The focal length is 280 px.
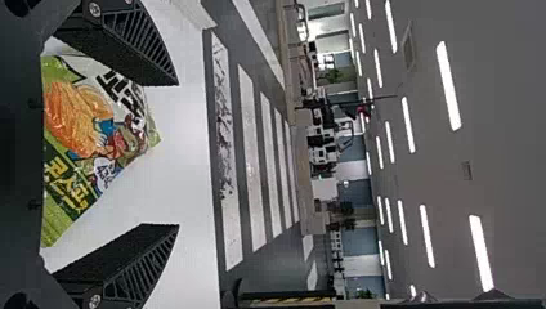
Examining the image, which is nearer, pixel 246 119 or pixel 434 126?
pixel 246 119

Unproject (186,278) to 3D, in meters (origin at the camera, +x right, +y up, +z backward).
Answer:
(-0.169, -0.233, -0.516)

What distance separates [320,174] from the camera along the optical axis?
9.67 metres

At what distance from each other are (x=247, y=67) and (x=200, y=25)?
3273mm

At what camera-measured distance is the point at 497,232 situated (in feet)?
10.21

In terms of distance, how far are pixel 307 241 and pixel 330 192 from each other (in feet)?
7.53

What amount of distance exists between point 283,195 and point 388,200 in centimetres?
631.2

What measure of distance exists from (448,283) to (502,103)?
3595 millimetres

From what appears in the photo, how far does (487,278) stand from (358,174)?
10635 millimetres

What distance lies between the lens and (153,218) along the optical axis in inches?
17.79

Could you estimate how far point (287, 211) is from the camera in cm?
524.9

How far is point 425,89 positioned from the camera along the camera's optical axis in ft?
16.04

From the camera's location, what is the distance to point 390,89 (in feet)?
24.04

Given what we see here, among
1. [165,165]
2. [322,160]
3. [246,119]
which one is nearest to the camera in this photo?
[165,165]

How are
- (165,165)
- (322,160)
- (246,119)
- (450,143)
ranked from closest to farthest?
(165,165) < (246,119) < (450,143) < (322,160)

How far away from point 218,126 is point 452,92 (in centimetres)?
322.2

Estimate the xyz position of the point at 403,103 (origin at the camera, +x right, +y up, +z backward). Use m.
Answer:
(2.819, 1.110, -6.223)

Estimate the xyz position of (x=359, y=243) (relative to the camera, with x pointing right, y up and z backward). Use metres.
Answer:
(4.051, -4.461, -13.702)

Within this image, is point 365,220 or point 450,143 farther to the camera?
point 365,220

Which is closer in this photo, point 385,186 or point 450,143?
point 450,143

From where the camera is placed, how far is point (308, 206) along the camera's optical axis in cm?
717.7

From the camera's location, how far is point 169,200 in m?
0.50

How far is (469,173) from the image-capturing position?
361.1 centimetres
